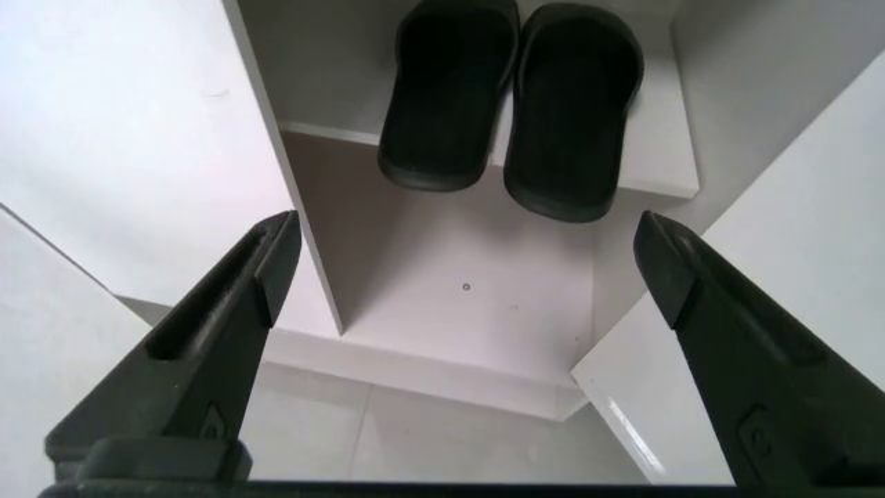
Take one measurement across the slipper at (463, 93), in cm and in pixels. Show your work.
Real size ≈ 8.5 cm
Edge pixels: (396, 83), (501, 100)
Size in the image = √((501 - 396)² + (100 - 83)²) = 106 px
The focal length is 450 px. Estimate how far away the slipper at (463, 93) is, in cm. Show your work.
Distance from the camera = focal length × real size / size in the image = 450 × 8.5 / 106 = 36.1 cm
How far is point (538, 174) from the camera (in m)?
0.33
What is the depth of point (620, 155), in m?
0.34
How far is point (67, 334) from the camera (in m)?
0.69
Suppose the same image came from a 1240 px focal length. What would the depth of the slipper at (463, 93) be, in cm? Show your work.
Distance from the camera = focal length × real size / size in the image = 1240 × 8.5 / 106 = 99.4 cm
